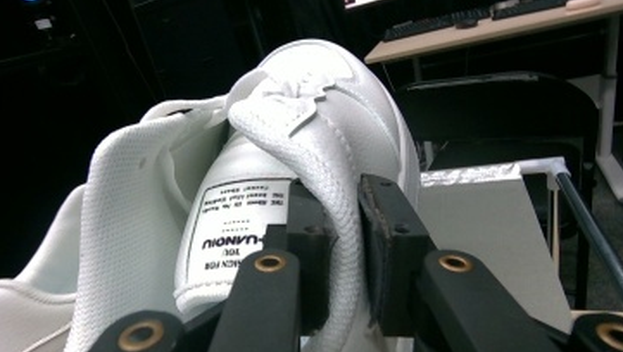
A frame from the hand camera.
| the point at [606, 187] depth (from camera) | 5 ft |
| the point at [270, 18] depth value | 6 ft |
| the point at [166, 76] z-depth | 5 ft |
